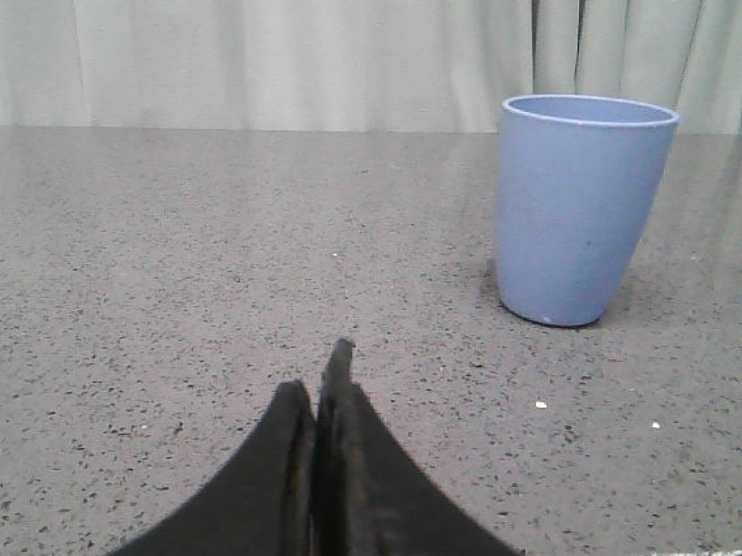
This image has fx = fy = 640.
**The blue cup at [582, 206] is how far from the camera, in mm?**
291 mm

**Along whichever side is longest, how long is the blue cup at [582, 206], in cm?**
12.2 cm

